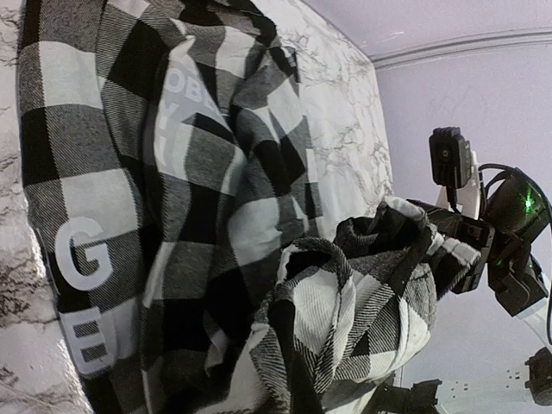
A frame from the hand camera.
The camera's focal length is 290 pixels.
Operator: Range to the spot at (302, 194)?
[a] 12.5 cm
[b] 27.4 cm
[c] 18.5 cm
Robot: b
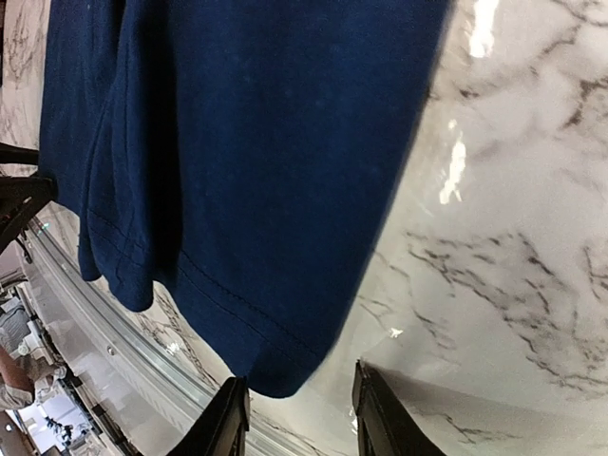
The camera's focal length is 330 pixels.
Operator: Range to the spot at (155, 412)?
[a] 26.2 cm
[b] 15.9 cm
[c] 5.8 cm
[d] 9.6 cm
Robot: a
